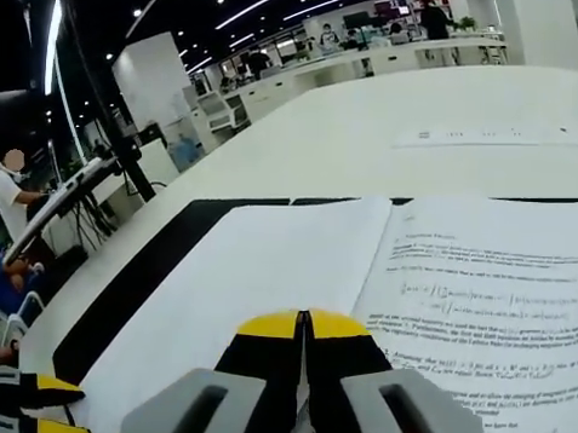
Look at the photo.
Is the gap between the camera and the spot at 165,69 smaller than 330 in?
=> yes
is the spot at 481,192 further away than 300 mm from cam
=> no
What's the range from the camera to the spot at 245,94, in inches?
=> The spot at 245,94 sits about 101.0 in away.
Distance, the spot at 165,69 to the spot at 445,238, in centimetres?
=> Around 515.9 cm.
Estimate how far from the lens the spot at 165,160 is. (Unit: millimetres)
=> Roughly 1886 mm from the viewpoint.
